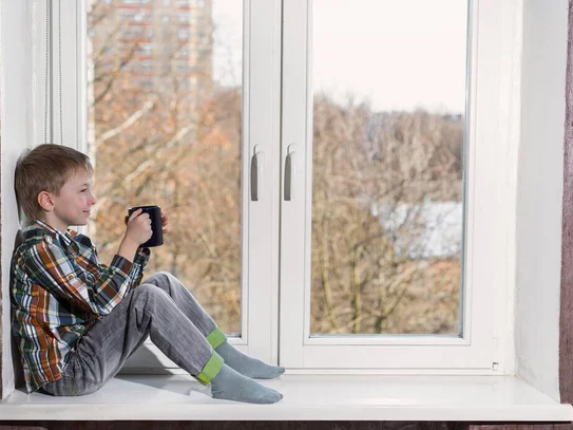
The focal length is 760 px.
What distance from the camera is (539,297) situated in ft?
6.12

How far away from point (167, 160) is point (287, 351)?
587mm

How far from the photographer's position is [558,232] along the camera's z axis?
5.81ft

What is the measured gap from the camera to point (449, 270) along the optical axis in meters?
2.02

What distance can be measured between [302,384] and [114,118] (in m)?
0.83

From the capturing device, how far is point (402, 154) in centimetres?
198

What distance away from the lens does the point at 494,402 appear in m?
1.77

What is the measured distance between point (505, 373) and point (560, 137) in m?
0.65

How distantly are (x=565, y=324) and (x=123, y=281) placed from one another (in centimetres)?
102

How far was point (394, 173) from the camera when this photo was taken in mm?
1980

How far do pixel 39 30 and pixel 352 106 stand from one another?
815mm

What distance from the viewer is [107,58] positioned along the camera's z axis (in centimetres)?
194

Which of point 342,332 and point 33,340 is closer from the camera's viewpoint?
point 33,340

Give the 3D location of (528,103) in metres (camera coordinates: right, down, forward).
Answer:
(0.61, -0.28, 1.94)

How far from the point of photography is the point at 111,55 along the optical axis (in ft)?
6.37

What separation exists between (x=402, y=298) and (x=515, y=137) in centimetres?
51

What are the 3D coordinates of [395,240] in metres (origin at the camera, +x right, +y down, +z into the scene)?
(0.28, 0.07, 2.00)

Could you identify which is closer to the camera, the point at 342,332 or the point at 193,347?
the point at 193,347

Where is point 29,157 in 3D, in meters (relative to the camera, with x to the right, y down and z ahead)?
(-0.60, -0.13, 1.77)

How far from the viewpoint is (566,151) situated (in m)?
1.76
